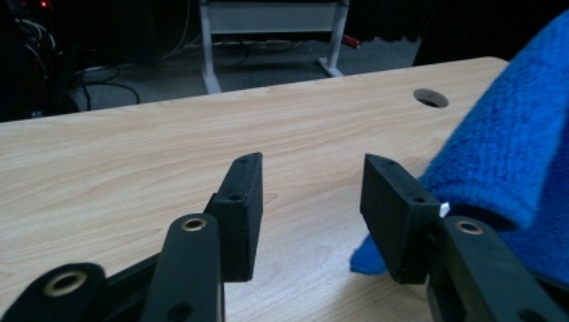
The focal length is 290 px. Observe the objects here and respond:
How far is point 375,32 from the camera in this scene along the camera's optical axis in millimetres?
2213

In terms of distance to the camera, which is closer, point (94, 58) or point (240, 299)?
point (240, 299)

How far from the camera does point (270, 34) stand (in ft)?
6.503

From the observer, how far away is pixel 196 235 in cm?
6.6

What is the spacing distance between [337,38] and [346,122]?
147.6 centimetres

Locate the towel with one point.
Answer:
(515, 154)

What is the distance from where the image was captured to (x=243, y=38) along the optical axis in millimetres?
1939

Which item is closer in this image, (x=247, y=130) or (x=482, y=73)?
(x=247, y=130)

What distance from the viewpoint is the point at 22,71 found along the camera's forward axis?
1.030m

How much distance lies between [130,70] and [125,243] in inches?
64.90

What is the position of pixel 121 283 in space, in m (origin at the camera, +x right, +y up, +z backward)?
(-0.034, -0.025, -0.060)

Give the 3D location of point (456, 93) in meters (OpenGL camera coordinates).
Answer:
(0.255, 0.101, -0.429)

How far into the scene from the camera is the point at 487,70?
497 millimetres

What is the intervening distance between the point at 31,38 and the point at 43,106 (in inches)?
12.91

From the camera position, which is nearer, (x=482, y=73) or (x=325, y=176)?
(x=325, y=176)

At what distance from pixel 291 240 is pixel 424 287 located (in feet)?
0.325

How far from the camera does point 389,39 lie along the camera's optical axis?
2.303m

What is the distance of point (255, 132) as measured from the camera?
1.042 feet
